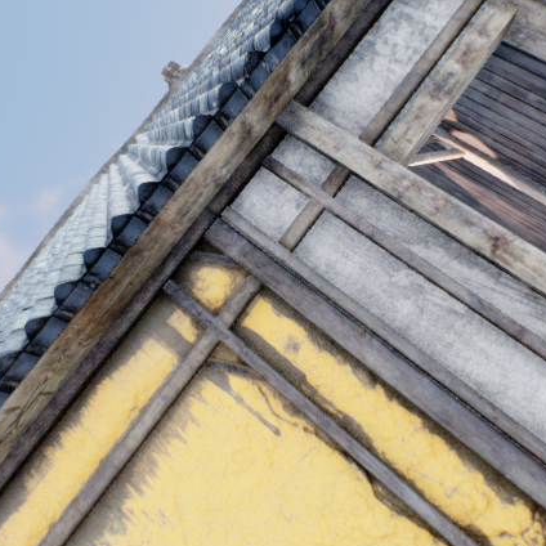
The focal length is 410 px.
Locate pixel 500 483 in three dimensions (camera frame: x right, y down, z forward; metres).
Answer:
(1.02, 0.93, 1.97)

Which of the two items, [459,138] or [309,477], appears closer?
[309,477]

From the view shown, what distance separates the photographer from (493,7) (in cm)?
222

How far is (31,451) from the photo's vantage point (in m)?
2.36

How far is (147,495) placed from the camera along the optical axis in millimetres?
2258

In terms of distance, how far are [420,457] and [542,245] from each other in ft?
17.8

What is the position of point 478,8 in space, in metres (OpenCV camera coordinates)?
(1.20, -1.55, 2.23)

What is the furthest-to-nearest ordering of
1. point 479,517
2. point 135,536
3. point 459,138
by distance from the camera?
point 459,138 > point 135,536 > point 479,517

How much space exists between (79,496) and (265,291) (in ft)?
4.67

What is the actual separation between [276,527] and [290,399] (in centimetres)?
58

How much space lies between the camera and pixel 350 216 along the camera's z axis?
2.21m

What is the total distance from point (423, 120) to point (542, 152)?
2930 millimetres

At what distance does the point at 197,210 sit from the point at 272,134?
25.5 inches

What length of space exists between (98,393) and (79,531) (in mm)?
665

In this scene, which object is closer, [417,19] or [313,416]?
[313,416]

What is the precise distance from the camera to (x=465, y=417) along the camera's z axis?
1996 mm

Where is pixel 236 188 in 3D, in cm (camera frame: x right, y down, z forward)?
(-21, -50, 234)

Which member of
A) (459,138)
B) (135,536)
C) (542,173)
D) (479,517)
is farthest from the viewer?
(459,138)

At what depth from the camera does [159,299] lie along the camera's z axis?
239 cm

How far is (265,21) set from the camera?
6.89 feet

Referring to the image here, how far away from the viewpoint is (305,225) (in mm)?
2255

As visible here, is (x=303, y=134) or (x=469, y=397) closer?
(x=469, y=397)

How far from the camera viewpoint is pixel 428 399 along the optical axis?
2034 millimetres
